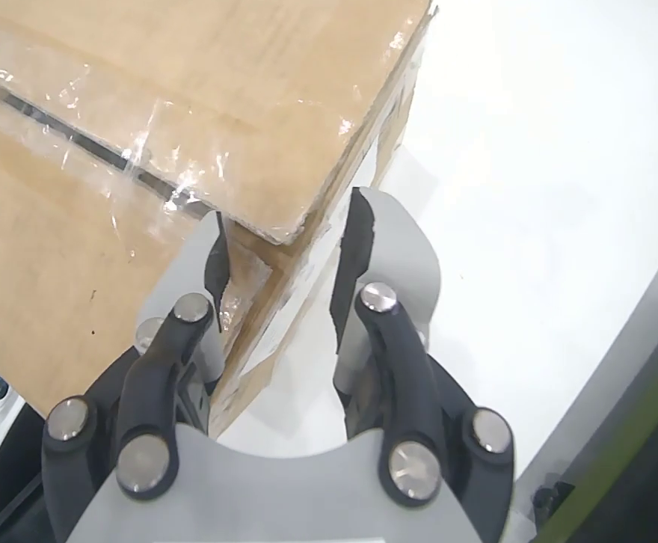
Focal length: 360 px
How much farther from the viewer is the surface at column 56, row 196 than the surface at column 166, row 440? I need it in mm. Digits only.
90

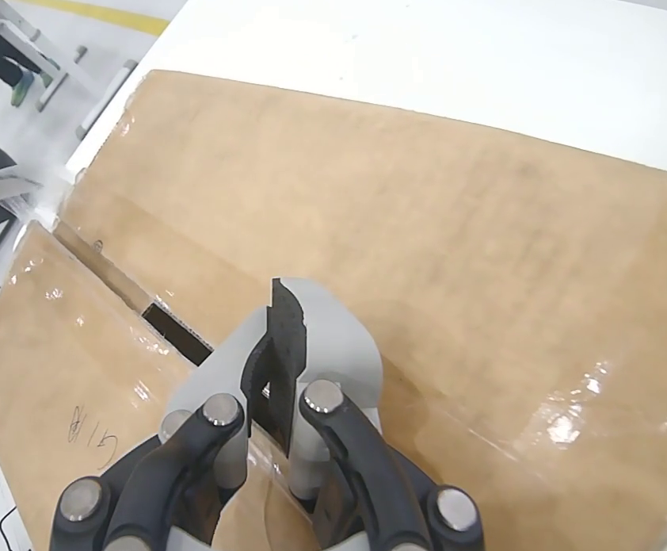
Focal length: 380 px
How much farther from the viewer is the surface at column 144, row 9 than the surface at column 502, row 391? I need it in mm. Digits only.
1879

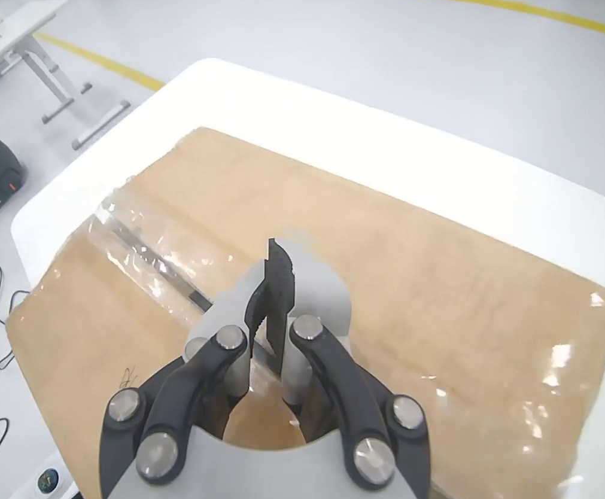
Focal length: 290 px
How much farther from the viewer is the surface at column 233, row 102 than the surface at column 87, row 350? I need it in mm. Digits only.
385

